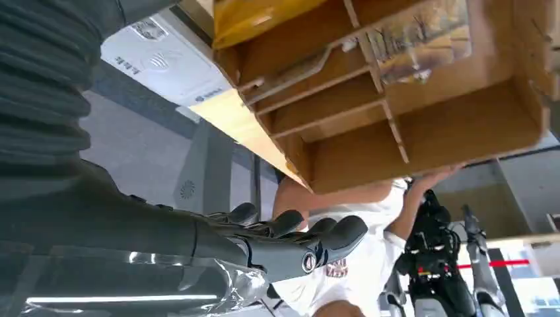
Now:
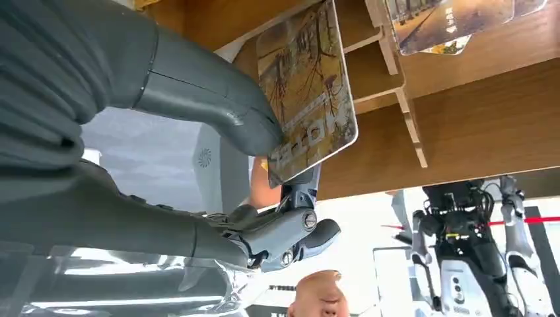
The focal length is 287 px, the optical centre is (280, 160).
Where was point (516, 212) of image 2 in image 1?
[480, 250]
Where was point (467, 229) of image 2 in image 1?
[438, 267]
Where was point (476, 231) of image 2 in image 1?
[446, 270]
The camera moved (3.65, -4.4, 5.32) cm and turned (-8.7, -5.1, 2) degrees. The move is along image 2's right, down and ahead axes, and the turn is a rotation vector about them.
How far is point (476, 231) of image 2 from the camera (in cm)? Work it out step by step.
Match in image 1: (446, 270)
Lens distortion: small
Corrected for the turn = (446, 270) rotated by (8.7, 5.1, -2) degrees = (477, 221)
Parallax in y = 221 - 231 = -10 px
Pixels from centre = 221 - 160 = 61 px
Depth = (focal length × move down - pixels from centre × move ahead) / parallax = (287 × (-4.4) - 61 × 5.32) / (-10) = (-1262.8 - 324.52) / (-10) = -1587.32 / (-10) = 158.7 cm
